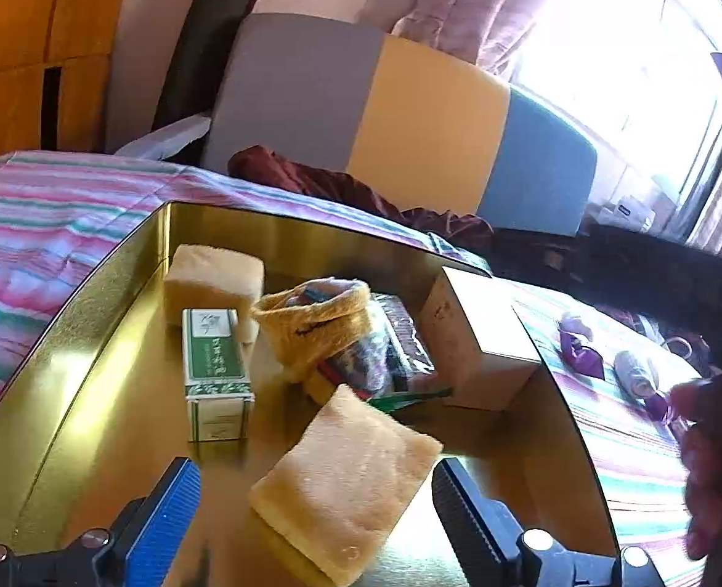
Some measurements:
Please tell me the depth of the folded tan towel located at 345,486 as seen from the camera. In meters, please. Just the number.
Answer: 0.131
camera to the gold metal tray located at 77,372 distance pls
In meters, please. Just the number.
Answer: 0.157
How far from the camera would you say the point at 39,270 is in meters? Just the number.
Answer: 0.228
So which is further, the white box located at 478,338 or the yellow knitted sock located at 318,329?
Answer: white box
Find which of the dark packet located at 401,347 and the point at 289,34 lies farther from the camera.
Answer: point at 289,34
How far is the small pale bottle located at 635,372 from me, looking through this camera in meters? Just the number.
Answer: 0.381
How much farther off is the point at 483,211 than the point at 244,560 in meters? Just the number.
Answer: 0.914
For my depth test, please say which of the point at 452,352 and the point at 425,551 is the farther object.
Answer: point at 452,352
